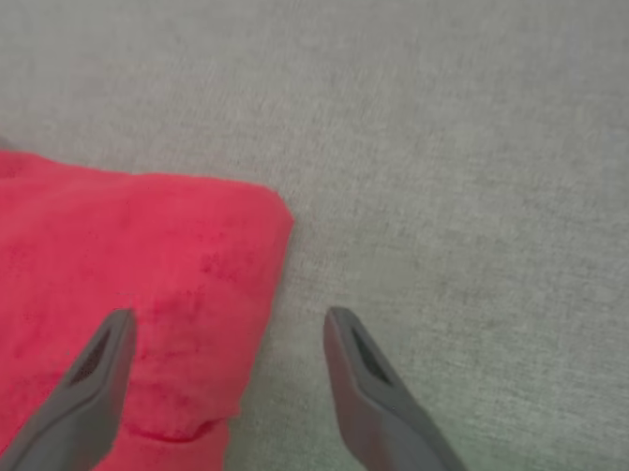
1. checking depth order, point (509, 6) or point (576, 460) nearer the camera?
Point (576, 460).
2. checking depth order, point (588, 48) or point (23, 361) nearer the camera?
Point (23, 361).
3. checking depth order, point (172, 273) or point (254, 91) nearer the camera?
Point (172, 273).
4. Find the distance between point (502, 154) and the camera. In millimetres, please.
Around 193 mm.
